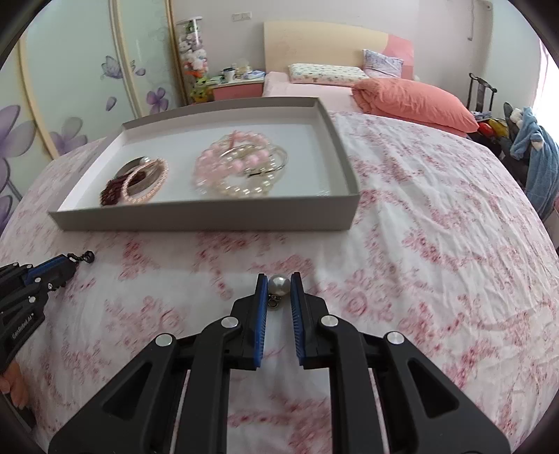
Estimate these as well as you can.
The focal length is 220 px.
> Guess how far the tray seen at x=209, y=220 is from the lens. Report lengths in centimeters. Answer in JSON.
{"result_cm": 14.1}
> Taking 200 cm as the threshold, is the orange pillow seen at x=415, y=99 beyond it from the camera? Answer in JSON.
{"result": false}
> Camera distance of point x=454, y=149? Report lengths in centimeters. Answer in JSON.
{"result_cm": 24.5}
> ok so the pearl pendant seen at x=278, y=285 and the pink floral cloth seen at x=436, y=227, which one is further away from the camera in this shot
Answer in JSON.
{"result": "pink floral cloth"}
> Which is the more faraway one, point x=235, y=146 or point x=227, y=55? Answer in JSON.
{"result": "point x=227, y=55"}
> Please compute the straight-line distance between the pearl pendant seen at x=278, y=285 and point x=454, y=149. Report lengths in centimeters. Answer in JSON.
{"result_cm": 34.6}
